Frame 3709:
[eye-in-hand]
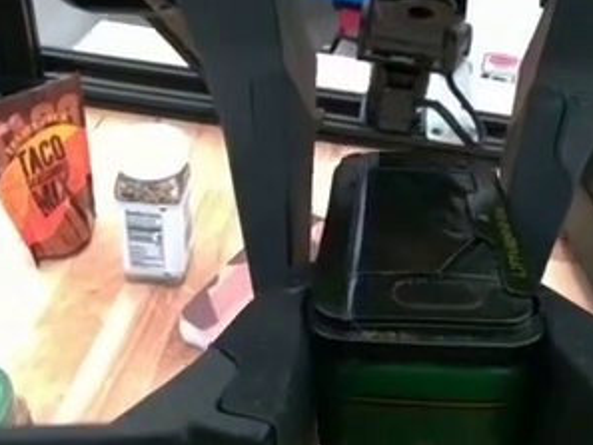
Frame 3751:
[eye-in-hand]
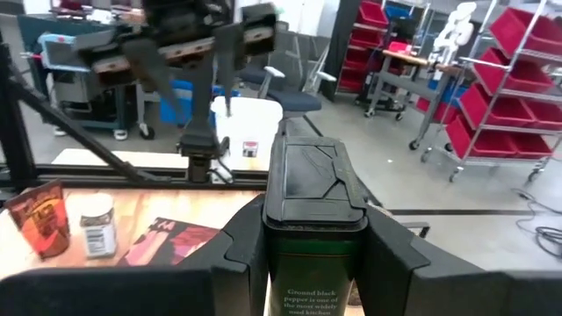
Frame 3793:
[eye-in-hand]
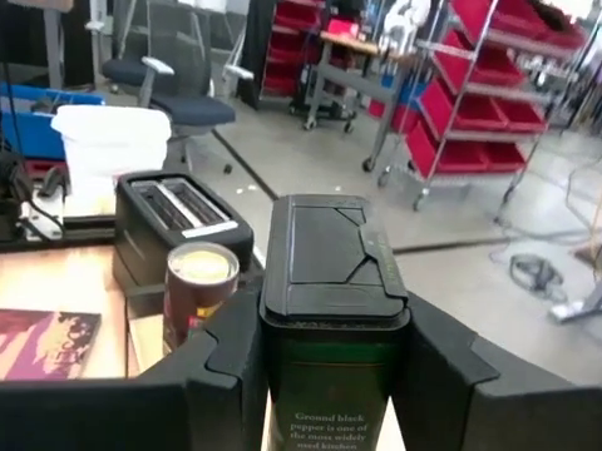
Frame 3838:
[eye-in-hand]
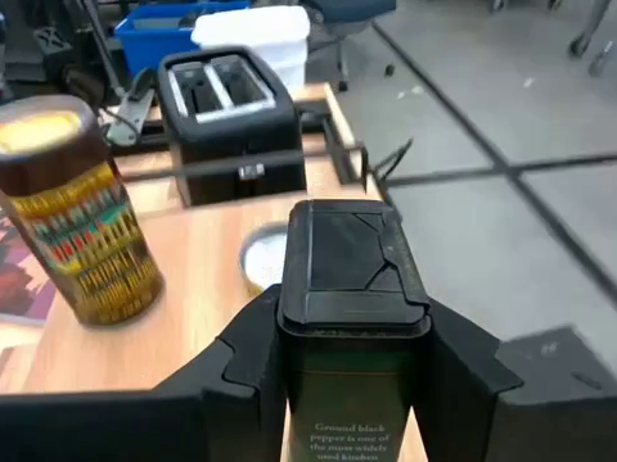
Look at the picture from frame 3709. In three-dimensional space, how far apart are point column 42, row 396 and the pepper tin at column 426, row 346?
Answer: approximately 366 mm
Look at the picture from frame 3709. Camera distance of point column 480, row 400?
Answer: approximately 80 mm
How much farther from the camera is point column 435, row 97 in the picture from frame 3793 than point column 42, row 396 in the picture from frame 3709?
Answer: 2530 mm
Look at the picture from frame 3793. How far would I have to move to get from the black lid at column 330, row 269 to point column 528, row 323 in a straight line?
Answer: approximately 2335 mm
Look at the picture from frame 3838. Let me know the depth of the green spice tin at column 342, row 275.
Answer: approximately 89 mm
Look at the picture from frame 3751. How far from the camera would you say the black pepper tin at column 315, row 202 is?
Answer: approximately 84 mm
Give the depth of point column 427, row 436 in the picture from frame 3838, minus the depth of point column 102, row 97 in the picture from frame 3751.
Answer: -2338 mm
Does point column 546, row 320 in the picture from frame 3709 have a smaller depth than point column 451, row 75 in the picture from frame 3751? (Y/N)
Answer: Y
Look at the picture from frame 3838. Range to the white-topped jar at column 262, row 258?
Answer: approximately 235 mm
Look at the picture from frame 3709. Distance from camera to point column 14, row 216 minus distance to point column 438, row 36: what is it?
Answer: approximately -82 mm
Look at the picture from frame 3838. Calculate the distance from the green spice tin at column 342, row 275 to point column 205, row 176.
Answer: approximately 298 mm
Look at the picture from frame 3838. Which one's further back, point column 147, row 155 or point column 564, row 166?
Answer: point column 564, row 166
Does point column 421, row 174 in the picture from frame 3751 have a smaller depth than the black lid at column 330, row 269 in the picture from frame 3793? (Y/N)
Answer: N
